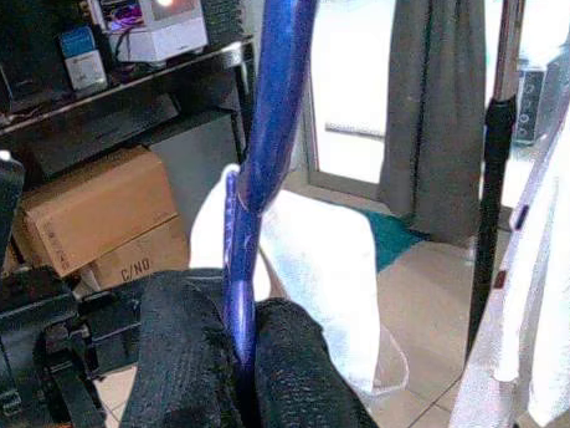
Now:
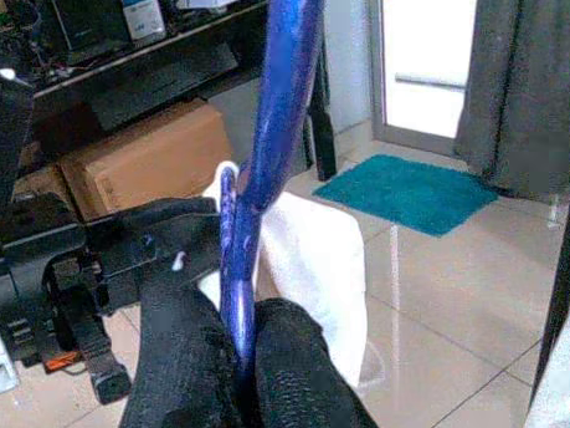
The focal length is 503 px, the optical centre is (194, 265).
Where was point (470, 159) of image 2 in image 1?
[392, 203]
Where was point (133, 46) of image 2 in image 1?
[75, 96]
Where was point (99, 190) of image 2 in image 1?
[41, 235]
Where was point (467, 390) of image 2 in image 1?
[402, 422]
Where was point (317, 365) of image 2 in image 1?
on the gripper
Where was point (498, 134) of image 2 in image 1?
[417, 182]
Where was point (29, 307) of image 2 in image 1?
moved
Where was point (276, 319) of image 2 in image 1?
on the gripper
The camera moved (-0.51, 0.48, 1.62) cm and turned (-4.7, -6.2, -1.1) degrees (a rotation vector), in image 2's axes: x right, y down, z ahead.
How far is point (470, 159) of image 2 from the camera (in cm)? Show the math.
Match in image 1: (392, 203)
Lens distortion: small
Corrected for the turn = (392, 203) rotated by (4.7, 6.2, 1.1) degrees = (463, 161)
Shift in x = 463 - 470 = -7 px, too small to triangulate
Depth ≈ 134.2 cm
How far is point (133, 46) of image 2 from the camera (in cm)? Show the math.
Match in image 1: (75, 96)
Lens distortion: small
Corrected for the turn = (75, 96) rotated by (4.7, 6.2, 1.1) degrees = (132, 51)
Shift in y = 51 - 46 = 5 px, too small to triangulate
Depth ≈ 135.4 cm
